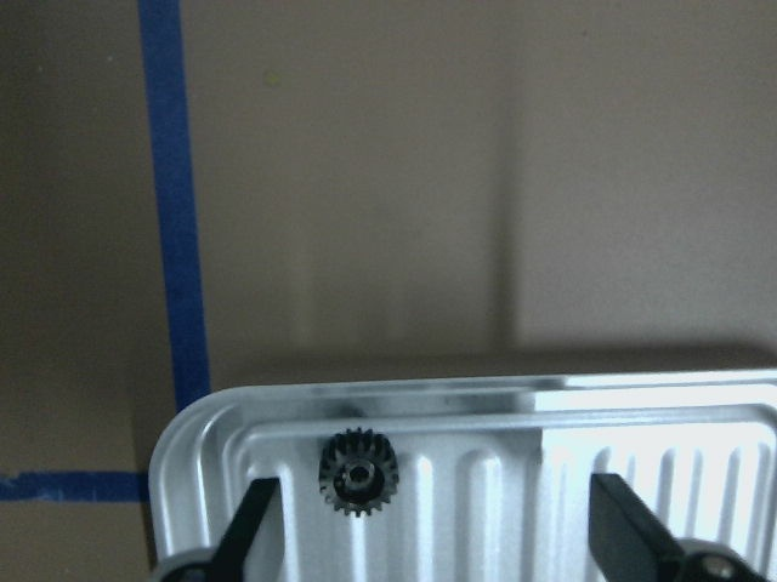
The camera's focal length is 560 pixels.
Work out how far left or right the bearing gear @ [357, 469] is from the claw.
Left by 2.1 cm.
